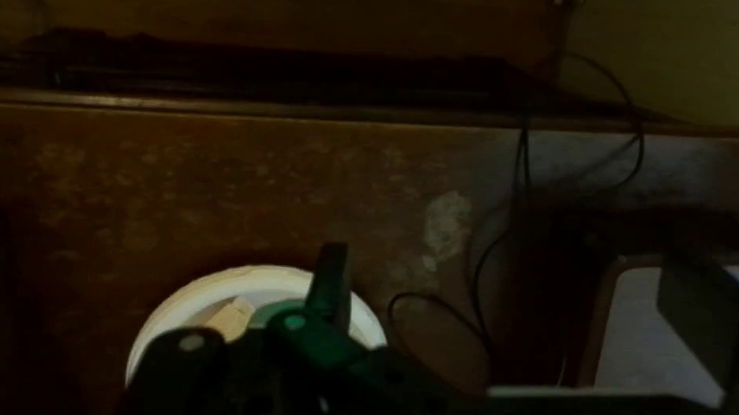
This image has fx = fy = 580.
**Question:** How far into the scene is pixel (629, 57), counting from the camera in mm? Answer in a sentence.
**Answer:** The depth is 1108 mm.

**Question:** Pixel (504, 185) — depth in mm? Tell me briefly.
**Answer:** Depth: 579 mm.

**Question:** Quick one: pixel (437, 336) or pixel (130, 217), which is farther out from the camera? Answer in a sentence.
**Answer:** The farther one is pixel (437, 336).

